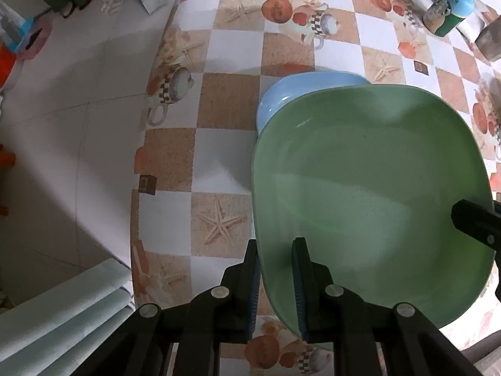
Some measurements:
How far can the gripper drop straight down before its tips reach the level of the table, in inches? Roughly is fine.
~4 inches
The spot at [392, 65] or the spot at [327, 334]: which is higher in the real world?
the spot at [327, 334]
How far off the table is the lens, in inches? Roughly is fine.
~9 inches
